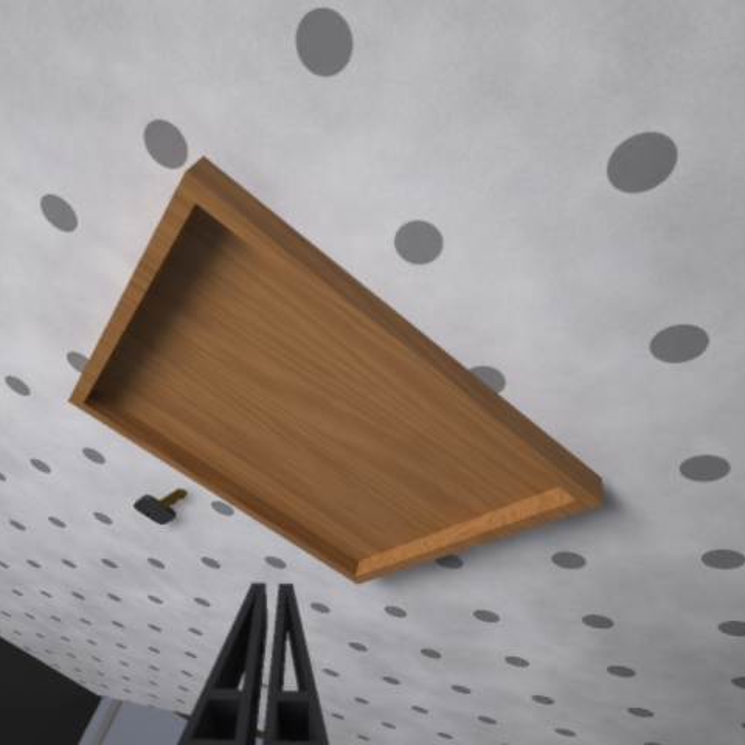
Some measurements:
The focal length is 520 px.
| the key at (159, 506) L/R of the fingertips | left |
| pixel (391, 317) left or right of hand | right |
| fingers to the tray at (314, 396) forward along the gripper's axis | 11 cm |
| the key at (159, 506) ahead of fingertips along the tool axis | 17 cm |
